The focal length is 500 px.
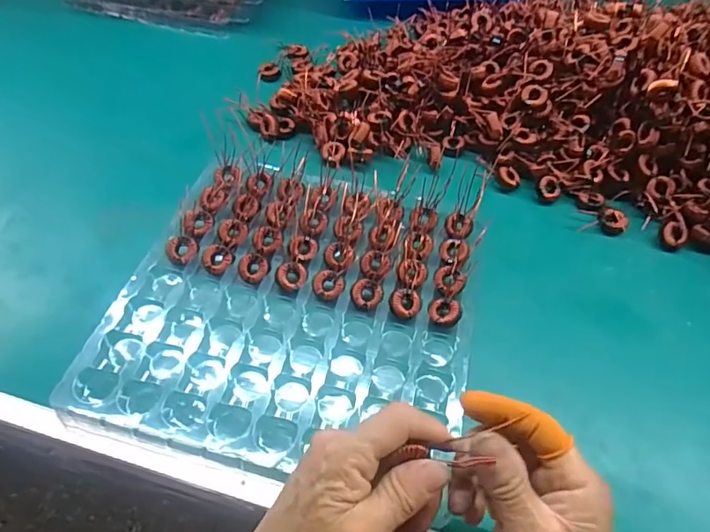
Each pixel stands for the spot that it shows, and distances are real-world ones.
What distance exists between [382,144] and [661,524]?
421mm

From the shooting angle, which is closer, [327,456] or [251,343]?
[327,456]

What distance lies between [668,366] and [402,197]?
271mm

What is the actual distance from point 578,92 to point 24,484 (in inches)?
45.49

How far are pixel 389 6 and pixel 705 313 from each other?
1.867 feet

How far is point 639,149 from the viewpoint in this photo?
51.3 cm

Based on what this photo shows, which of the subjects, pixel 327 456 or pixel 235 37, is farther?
pixel 235 37

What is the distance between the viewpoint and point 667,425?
38.0 cm

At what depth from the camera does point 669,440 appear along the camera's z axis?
37.2 cm

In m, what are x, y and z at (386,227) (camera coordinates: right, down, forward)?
(0.030, -0.036, 0.470)

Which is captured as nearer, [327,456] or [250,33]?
[327,456]

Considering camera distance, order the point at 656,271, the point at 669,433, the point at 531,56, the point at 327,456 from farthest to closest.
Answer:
1. the point at 531,56
2. the point at 656,271
3. the point at 669,433
4. the point at 327,456

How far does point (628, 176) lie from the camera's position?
0.524 metres

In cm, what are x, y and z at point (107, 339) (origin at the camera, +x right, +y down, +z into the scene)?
(-19.2, 5.7, 38.5)

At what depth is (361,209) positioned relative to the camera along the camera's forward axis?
48.2cm

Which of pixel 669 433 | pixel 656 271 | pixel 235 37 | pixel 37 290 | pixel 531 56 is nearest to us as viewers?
pixel 669 433

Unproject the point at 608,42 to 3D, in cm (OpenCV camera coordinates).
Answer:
(26.9, -23.7, 52.8)

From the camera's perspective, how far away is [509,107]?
0.550m

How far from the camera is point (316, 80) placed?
0.593m

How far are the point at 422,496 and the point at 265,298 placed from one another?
0.731 ft

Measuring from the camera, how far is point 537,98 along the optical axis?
521 mm

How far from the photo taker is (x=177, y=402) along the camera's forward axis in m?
0.366

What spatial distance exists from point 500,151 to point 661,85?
157mm
